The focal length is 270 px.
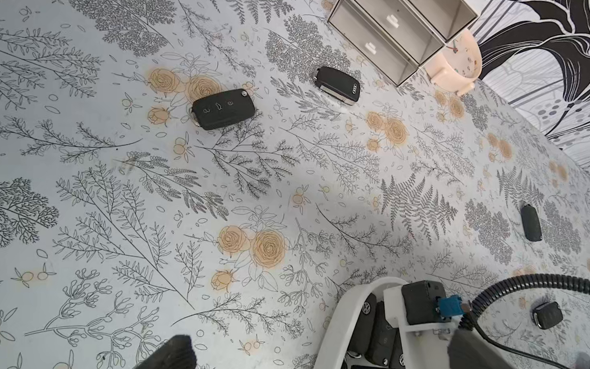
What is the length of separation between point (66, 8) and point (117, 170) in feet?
0.53

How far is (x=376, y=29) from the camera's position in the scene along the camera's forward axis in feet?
1.27

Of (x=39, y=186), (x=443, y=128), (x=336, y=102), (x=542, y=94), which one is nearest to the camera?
(x=39, y=186)

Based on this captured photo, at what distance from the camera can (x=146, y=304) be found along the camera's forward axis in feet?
0.83

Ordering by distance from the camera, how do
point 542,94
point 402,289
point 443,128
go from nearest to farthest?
point 402,289
point 443,128
point 542,94

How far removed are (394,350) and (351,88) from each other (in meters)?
0.32

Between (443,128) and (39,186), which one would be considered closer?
(39,186)

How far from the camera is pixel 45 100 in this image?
0.873 feet

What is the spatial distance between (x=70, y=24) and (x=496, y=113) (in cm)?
69.3

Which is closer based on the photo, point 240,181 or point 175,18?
point 240,181

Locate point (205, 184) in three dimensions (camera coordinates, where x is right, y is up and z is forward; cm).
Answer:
(-9.4, -0.1, 29.6)

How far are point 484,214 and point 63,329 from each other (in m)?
0.57

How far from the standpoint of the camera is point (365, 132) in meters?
0.39

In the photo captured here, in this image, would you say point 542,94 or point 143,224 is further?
point 542,94

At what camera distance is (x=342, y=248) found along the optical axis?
33.4 cm

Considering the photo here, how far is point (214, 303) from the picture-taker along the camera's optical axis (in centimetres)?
27.1

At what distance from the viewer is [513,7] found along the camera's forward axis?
45.7cm

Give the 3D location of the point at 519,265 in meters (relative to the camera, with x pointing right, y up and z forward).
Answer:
(0.409, -0.138, 0.450)

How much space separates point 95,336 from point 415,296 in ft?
0.89

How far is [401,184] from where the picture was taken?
0.40m

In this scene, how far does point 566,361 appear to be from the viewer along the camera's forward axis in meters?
0.44

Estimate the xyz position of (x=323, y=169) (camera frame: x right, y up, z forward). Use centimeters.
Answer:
(3.9, 1.8, 35.3)

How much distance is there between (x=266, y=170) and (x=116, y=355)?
21.0 centimetres
